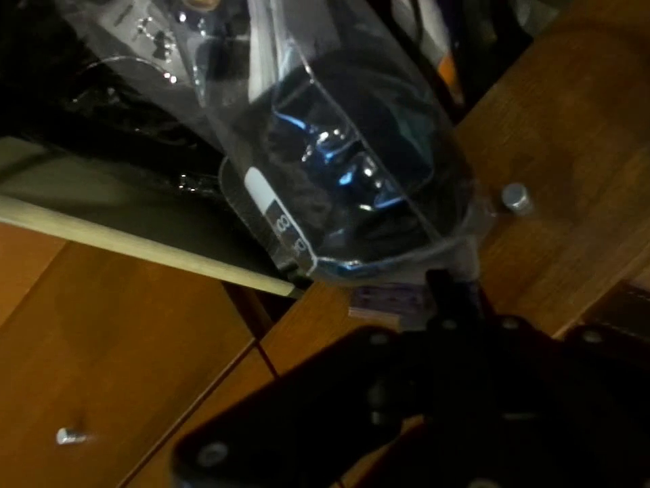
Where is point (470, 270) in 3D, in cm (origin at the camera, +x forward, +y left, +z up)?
(16.0, -4.8, -0.9)

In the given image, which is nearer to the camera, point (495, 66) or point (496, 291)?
point (496, 291)

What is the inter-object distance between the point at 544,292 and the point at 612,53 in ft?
0.417

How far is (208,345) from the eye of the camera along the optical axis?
0.349 metres

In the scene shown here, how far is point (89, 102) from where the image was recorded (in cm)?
24.9

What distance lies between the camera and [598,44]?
9.79 inches

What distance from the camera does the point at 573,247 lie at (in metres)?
0.231

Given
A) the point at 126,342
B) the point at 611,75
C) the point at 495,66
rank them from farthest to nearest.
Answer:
the point at 126,342 → the point at 495,66 → the point at 611,75

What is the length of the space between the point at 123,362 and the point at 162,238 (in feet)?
0.573

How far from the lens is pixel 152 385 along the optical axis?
370mm

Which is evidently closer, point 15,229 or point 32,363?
point 32,363

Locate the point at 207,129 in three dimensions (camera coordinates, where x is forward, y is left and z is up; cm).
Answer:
(28.7, 6.6, 6.5)

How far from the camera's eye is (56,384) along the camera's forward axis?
0.434 metres

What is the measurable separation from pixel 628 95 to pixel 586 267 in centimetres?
8.8

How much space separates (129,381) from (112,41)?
250 mm

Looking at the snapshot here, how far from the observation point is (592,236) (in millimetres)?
228

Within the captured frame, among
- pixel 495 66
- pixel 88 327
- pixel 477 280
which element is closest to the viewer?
pixel 477 280

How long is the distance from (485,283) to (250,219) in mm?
144

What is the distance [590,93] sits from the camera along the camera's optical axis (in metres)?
0.245

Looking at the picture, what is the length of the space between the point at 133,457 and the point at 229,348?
11.3 cm

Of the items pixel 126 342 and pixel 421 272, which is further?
pixel 126 342

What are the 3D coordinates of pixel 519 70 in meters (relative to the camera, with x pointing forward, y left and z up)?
(0.270, -0.108, 0.097)

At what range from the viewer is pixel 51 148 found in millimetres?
247
